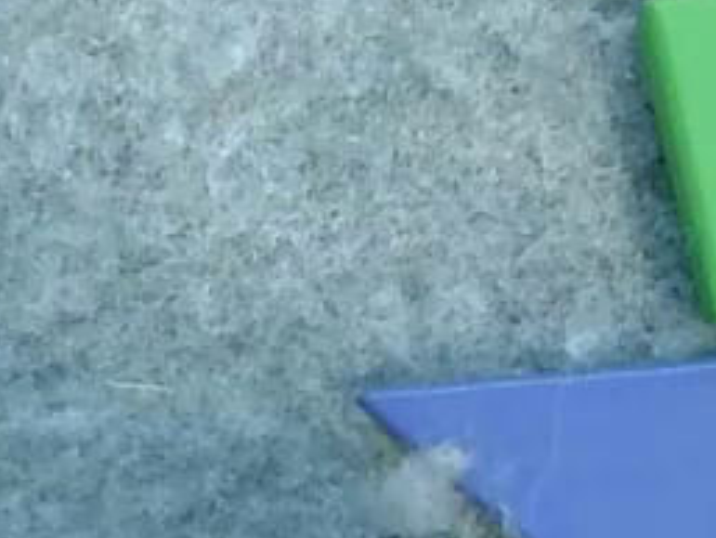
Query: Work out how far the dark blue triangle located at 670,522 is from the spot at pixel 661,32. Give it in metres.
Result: 0.051 metres.
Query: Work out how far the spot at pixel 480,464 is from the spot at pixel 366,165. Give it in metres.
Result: 0.038 metres.
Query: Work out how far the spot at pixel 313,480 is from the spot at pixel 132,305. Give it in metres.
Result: 0.029 metres.
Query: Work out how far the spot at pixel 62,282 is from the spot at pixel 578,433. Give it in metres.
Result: 0.062 metres.
